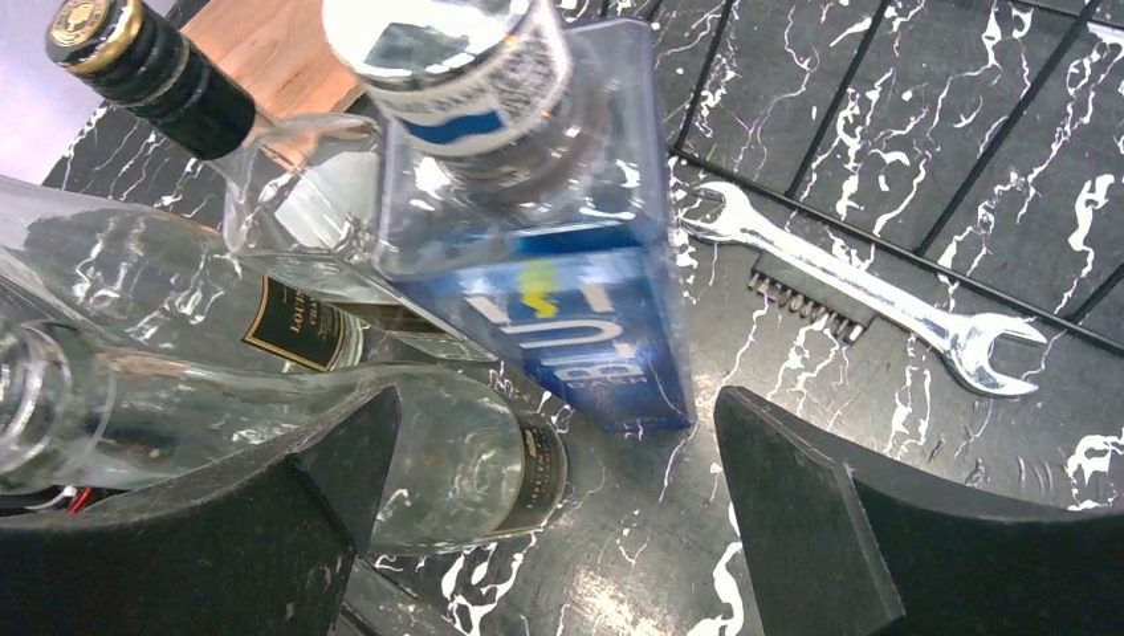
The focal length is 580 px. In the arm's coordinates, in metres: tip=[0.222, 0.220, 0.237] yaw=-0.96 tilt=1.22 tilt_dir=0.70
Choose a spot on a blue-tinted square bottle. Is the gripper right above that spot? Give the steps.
Blue-tinted square bottle: at (544, 272)
Spot straight below the gripper: (646, 469)
Offset right in the image ≈ 0.009 m (as if seen from straight overhead; perspective puts the point's pixel left of the landing spot)
Offset up in the image ≈ 0.016 m
Image right, in the arm's axes = (cos(yaw), sin(yaw)) = (cos(-0.96), sin(-0.96)) = (0.574, -0.819)
Image up, in the arm's axes = (-sin(yaw), cos(yaw)) = (0.819, 0.574)
Move = offset right × image right + offset up × image up = 0.009 × (0.574, -0.819) + 0.016 × (0.819, 0.574) = (0.018, 0.002) m
New position = tip + move = (0.222, 0.220) + (0.018, 0.002) = (0.240, 0.222) m
Distance to move = √(0.018² + 0.002²) = 0.018 m
Lined up (within 0.02 m)? 0.018 < 0.02, so yes
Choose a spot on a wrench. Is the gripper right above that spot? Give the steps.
Wrench: at (957, 334)
Spot straight below the gripper: (646, 469)
Offset right in the image ≈ 0.184 m
Offset up in the image ≈ 0.068 m
Image right, in the arm's axes = (cos(yaw), sin(yaw)) = (cos(-0.96), sin(-0.96)) = (0.574, -0.819)
Image up, in the arm's axes = (-sin(yaw), cos(yaw)) = (0.819, 0.574)
Move = offset right × image right + offset up × image up = 0.184 × (0.574, -0.819) + 0.068 × (0.819, 0.574) = (0.161, -0.112) m
New position = tip + move = (0.222, 0.220) + (0.161, -0.112) = (0.383, 0.108) m
Distance to move = √(0.161² + (-0.112)²) = 0.196 m
Lined up (within 0.02 m)? 0.196 ≥ 0.02, so no
